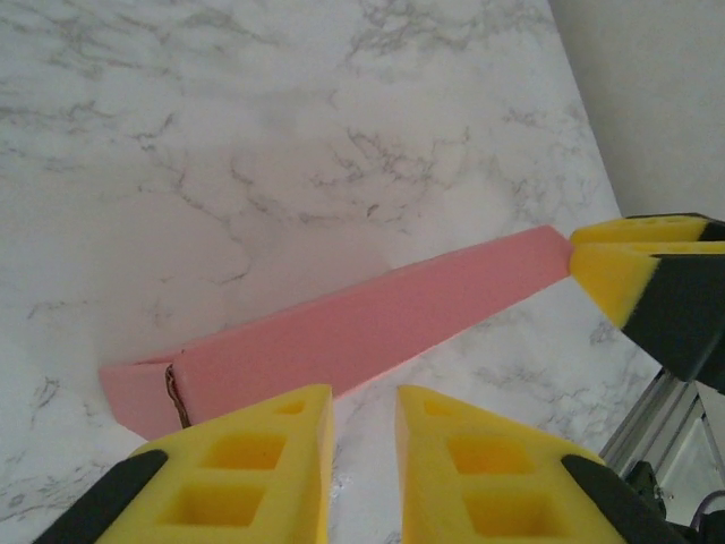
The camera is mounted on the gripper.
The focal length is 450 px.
1. Does the ray from the fingers go within 0.42 in of the box located at column 340, row 334? True or false?
False
2. Distance of the box located at column 340, row 334 from the lens? Answer in a sentence.
The camera is 6.0 in from the box located at column 340, row 334.
